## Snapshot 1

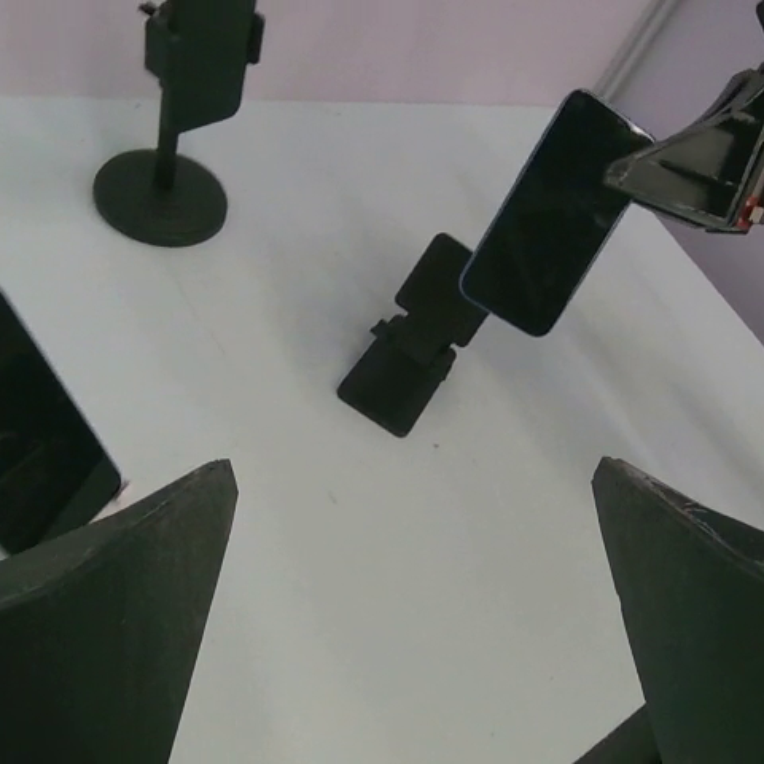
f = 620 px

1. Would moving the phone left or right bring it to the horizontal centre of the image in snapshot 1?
left
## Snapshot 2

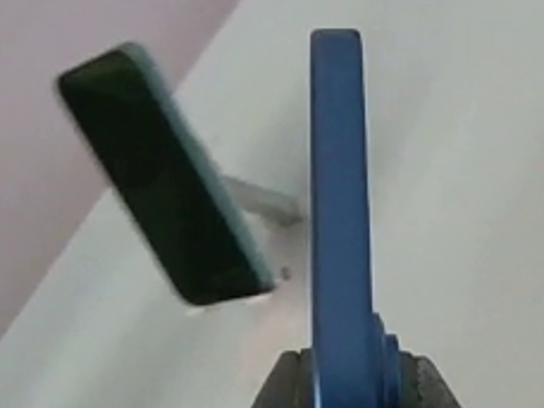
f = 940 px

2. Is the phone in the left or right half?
left
